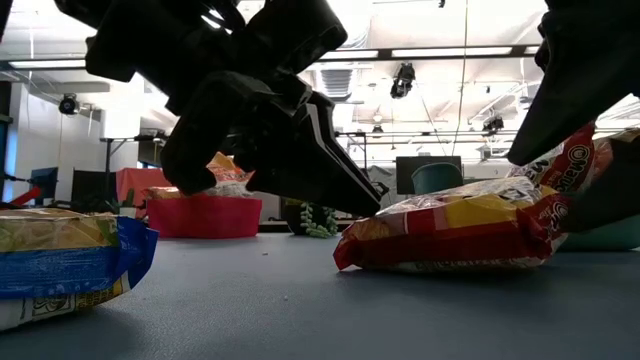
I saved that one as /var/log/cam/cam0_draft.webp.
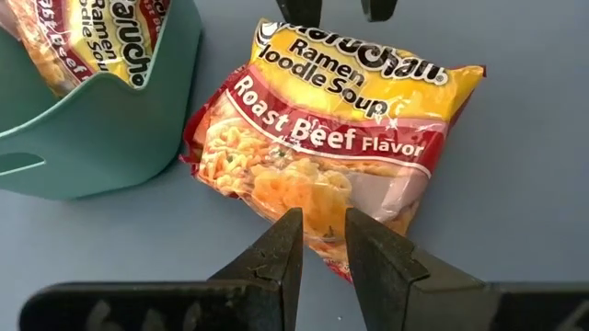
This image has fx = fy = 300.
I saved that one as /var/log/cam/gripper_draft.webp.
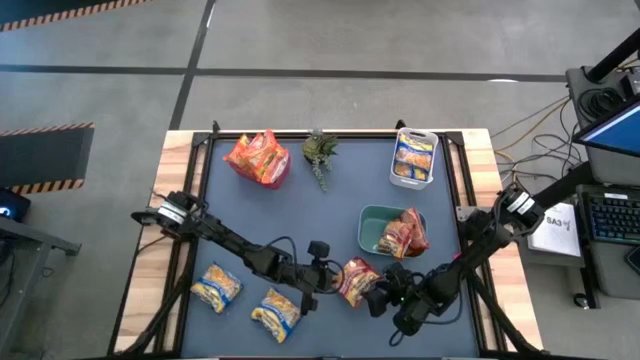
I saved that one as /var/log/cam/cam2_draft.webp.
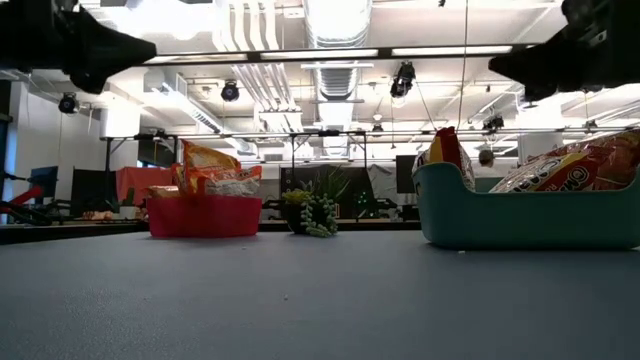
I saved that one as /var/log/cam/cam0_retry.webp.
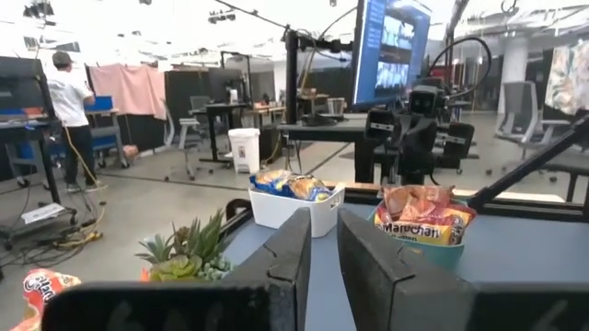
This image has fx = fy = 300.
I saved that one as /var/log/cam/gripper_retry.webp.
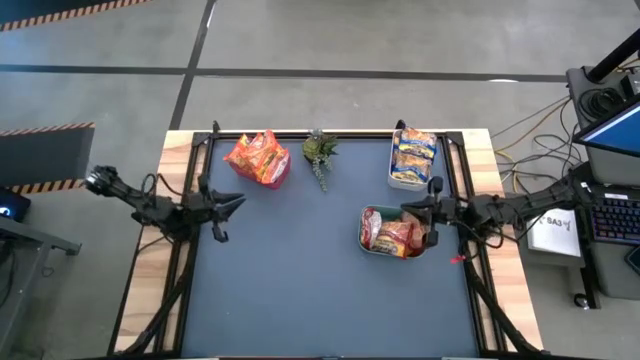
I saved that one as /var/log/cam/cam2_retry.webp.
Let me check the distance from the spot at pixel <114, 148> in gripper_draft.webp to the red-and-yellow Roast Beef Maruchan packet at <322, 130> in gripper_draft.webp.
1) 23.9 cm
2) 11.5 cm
2) 11.5 cm
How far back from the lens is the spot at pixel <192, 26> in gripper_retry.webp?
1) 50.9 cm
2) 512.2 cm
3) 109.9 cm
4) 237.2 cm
2) 512.2 cm
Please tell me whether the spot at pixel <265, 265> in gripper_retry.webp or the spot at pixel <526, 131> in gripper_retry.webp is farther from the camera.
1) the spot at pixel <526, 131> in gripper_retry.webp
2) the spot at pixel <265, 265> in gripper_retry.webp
1) the spot at pixel <526, 131> in gripper_retry.webp
